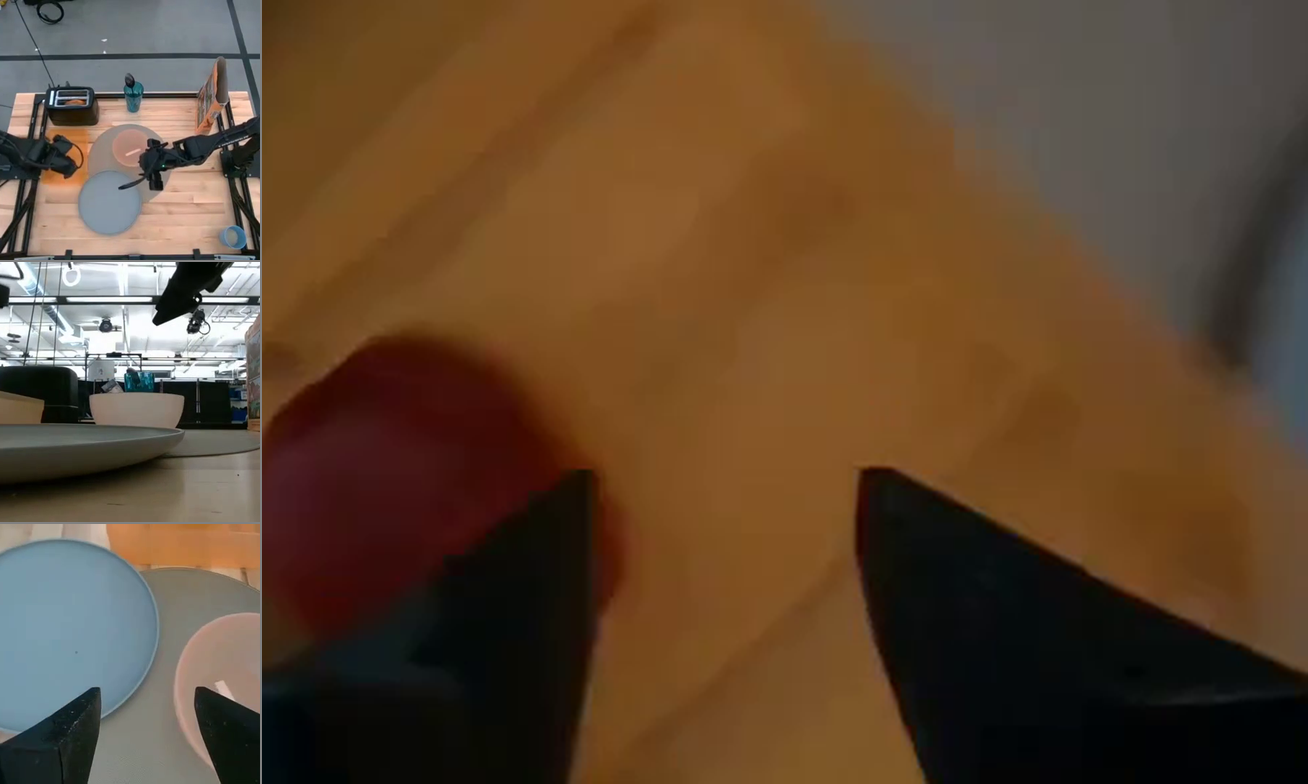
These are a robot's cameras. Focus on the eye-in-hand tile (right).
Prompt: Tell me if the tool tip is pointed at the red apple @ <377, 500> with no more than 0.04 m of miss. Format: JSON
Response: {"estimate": false}

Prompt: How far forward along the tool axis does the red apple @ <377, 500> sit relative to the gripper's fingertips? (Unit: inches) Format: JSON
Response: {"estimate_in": 2.6}

